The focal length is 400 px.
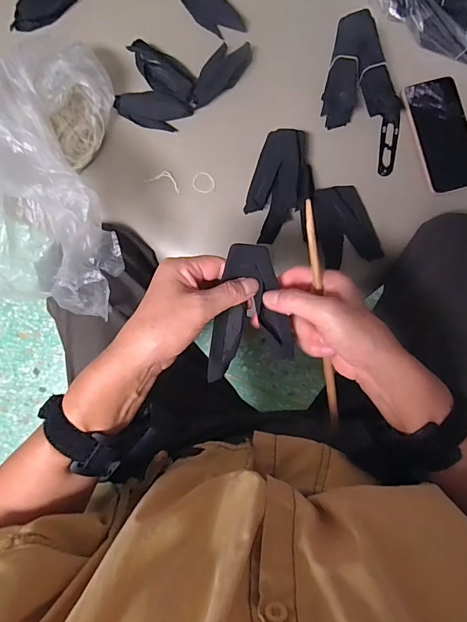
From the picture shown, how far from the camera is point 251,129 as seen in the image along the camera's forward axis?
21.01 inches

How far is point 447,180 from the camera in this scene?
74.4cm

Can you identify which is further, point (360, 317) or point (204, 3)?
point (204, 3)

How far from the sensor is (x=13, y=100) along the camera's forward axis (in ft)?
1.44

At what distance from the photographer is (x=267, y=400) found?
3.081ft

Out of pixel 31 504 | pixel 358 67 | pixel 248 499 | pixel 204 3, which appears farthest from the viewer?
pixel 204 3

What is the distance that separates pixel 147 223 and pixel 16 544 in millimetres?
386

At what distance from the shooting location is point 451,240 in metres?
0.49

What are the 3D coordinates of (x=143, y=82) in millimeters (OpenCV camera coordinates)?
(-123, -314, 539)

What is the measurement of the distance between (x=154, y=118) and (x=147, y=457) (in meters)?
0.43

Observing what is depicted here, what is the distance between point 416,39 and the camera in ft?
1.73

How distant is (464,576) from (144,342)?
241 mm

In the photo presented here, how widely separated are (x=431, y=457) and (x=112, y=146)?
0.53 meters

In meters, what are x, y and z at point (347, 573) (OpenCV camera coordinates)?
(0.059, 0.135, 0.216)

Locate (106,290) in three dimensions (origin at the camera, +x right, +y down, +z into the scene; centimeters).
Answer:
(-13.4, -2.3, 43.8)

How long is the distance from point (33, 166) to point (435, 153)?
0.70 meters

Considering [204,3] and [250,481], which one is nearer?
[250,481]

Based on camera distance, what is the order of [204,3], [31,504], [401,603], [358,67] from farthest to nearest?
1. [204,3]
2. [358,67]
3. [31,504]
4. [401,603]

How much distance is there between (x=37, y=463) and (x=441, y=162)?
795mm

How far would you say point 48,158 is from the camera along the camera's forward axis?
0.40 meters

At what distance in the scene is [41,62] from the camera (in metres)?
0.47

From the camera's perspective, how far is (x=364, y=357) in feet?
1.02
